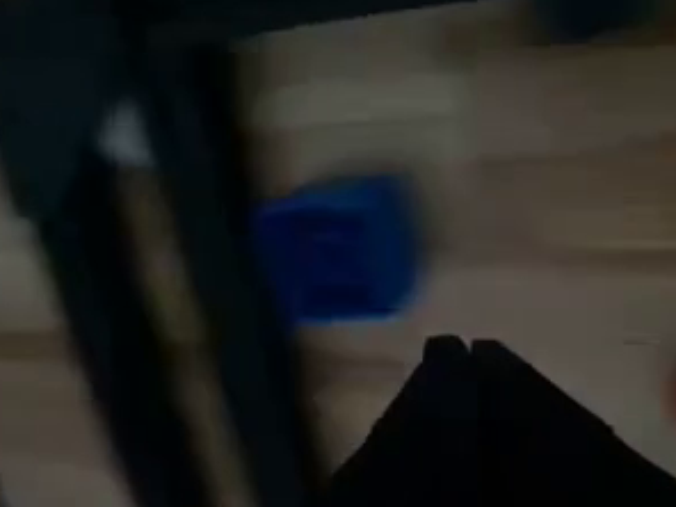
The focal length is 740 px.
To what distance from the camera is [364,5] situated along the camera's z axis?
0.500 feet

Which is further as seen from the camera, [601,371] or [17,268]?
[17,268]

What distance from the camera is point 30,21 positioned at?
0.631 feet

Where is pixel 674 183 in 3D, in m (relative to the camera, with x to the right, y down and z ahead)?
(0.073, -0.015, 0.154)

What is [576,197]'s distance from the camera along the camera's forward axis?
166 millimetres

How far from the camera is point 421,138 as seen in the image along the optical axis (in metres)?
0.18

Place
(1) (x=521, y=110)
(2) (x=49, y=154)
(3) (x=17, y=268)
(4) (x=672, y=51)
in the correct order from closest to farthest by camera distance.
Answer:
(4) (x=672, y=51)
(1) (x=521, y=110)
(2) (x=49, y=154)
(3) (x=17, y=268)

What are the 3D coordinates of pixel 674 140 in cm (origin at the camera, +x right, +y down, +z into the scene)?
(7.2, -2.4, 15.1)

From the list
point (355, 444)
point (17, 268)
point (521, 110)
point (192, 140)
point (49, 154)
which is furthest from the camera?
point (17, 268)

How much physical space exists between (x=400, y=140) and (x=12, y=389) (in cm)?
20.8

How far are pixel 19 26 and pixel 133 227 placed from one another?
2.63 inches

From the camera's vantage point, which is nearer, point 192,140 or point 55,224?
point 192,140

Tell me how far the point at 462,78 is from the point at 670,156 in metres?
0.05

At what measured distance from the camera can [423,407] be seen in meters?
0.08

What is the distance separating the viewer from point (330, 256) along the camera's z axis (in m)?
0.18

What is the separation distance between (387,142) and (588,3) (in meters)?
0.07

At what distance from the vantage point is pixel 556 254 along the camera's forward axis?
0.17 metres

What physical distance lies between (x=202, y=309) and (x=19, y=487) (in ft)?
0.59

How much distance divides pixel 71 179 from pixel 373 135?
0.279 feet

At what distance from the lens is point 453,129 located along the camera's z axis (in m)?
0.17

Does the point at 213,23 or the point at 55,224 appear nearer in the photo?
the point at 213,23

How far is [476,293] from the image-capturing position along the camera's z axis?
188 mm

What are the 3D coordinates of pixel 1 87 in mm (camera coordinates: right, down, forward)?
(-90, -45, 207)
